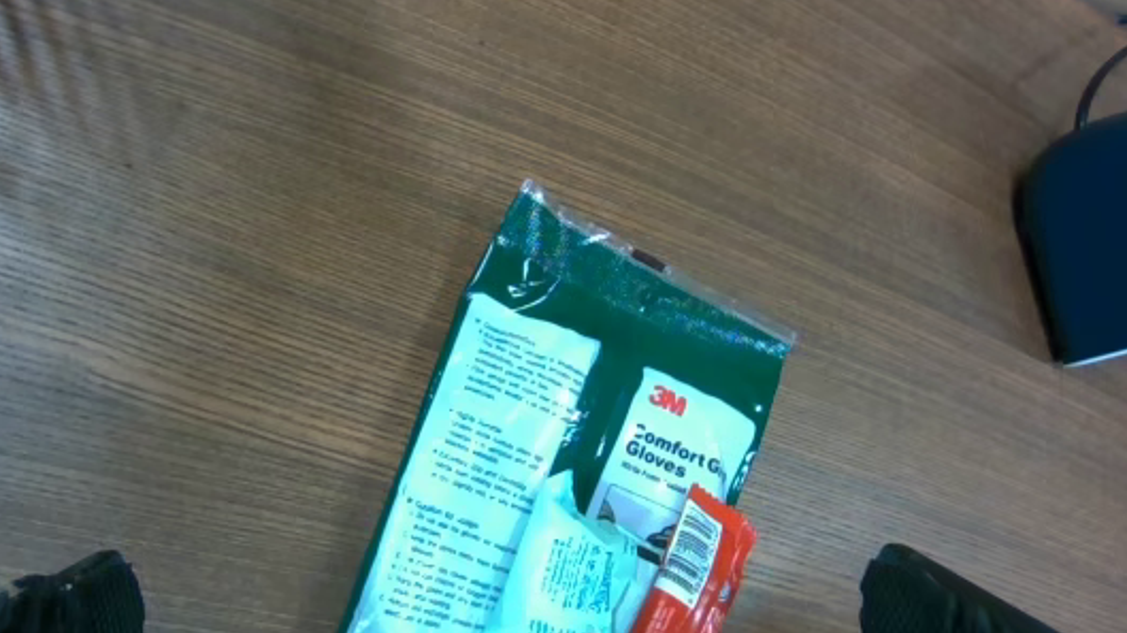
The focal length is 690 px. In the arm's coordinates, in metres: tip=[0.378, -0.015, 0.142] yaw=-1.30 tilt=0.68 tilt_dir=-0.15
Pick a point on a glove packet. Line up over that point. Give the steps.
Glove packet: pixel (523, 472)
Where the gripper would land: (358, 506)
Offset right in the picture ≈ 0.054 m
Offset up in the picture ≈ 0.012 m
Picture right, in the arm's axes = (cos(yaw), sin(yaw)) = (cos(-1.30), sin(-1.30)) = (0.267, -0.964)
Picture up, in the arm's axes = (-sin(yaw), cos(yaw)) = (0.964, 0.267)
Move = offset right × picture right + offset up × picture up = 0.054 × (0.267, -0.964) + 0.012 × (0.964, 0.267) = (0.026, -0.049) m
New position = tip + move = (0.378, -0.015) + (0.026, -0.049) = (0.404, -0.064) m
Distance to move = √(0.026² + (-0.049)²) = 0.055 m
Lined up to begin with (within 0.02 m)? 0.055 ≥ 0.02, so no
